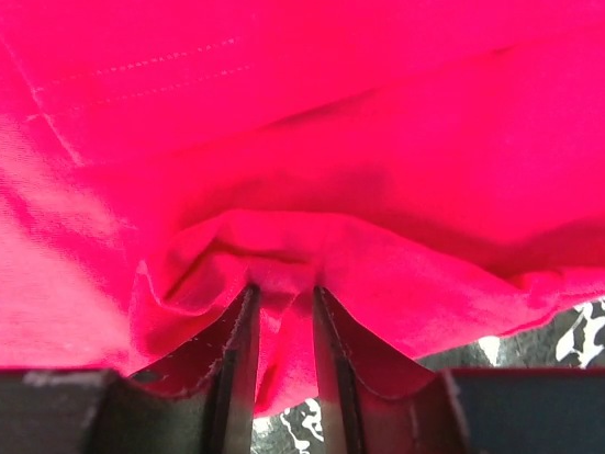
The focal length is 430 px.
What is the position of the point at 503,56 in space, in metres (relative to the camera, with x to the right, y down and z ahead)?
(0.053, -0.045, 0.116)

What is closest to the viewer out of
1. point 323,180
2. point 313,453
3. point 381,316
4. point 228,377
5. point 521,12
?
point 228,377

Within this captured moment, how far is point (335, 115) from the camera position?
0.397 ft

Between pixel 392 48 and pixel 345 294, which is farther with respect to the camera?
pixel 345 294

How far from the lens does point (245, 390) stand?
10.5 centimetres

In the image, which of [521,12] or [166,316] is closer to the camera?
[521,12]

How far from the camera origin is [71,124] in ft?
0.37

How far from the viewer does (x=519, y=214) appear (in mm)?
140

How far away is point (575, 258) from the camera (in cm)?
14.9

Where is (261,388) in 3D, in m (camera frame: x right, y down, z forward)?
(-0.016, 0.063, 0.163)

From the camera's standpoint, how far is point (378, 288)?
14.6 centimetres

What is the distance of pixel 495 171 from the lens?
133 millimetres

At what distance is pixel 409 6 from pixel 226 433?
102 mm

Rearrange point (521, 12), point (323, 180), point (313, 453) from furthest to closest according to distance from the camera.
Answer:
point (313, 453), point (323, 180), point (521, 12)

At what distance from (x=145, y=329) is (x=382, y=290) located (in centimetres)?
8.3

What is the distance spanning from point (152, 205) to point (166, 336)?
0.05 metres

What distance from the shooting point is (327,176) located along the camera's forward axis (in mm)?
130

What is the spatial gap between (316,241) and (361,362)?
0.198 feet

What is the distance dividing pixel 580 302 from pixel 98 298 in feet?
0.56

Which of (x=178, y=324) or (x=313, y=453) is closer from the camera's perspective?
(x=178, y=324)

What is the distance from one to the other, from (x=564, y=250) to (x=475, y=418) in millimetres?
140

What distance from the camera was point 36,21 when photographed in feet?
0.34

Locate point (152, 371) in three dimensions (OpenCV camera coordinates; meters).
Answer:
(-0.027, 0.026, 0.077)
